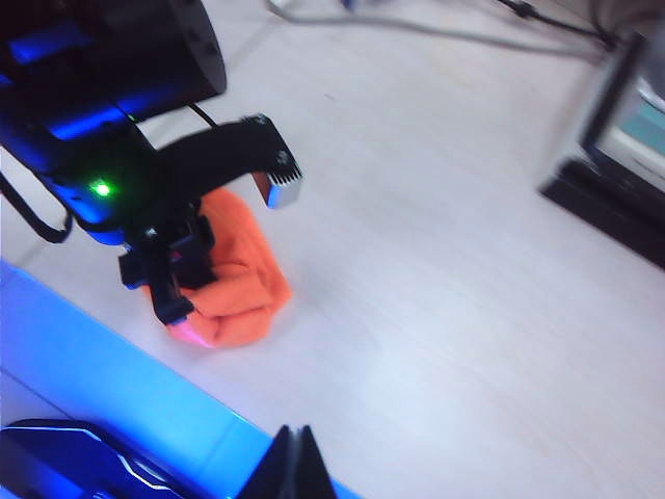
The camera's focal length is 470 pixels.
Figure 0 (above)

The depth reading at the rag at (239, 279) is 13.0 inches.
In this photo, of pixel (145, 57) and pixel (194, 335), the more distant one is pixel (194, 335).
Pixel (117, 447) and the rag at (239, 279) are 34.1 inches apart.
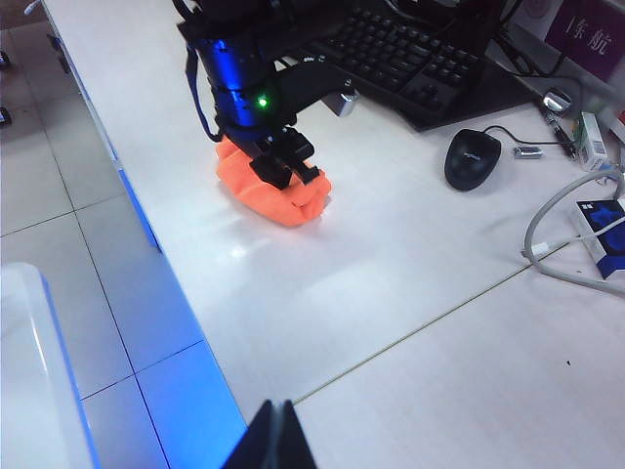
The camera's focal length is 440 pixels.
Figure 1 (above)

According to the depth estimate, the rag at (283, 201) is 18.8 inches from the camera.
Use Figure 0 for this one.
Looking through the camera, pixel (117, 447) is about 39.1 inches away.
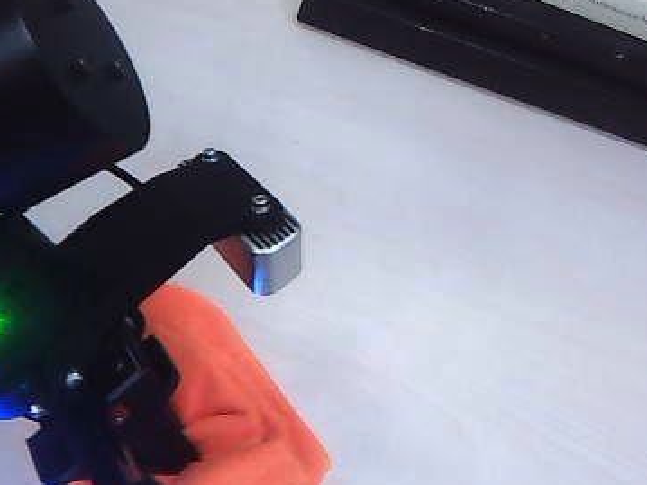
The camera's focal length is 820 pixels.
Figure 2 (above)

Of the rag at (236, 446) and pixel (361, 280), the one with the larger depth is pixel (361, 280).
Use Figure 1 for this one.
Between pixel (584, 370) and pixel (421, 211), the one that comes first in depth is pixel (584, 370).
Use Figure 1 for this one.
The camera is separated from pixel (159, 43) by 28.0 inches.
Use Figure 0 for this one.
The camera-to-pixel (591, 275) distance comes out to 17.4 inches.
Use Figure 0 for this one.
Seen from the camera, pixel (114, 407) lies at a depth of 40.6 inches.
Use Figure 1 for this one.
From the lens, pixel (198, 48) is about 13.2 inches away.
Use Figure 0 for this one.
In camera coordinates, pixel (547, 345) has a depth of 16.0 inches.
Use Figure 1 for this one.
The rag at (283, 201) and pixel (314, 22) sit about 7.4 inches from each other.
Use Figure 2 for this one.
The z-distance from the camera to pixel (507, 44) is 19.5 inches.
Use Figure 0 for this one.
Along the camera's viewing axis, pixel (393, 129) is 18.5 inches out.
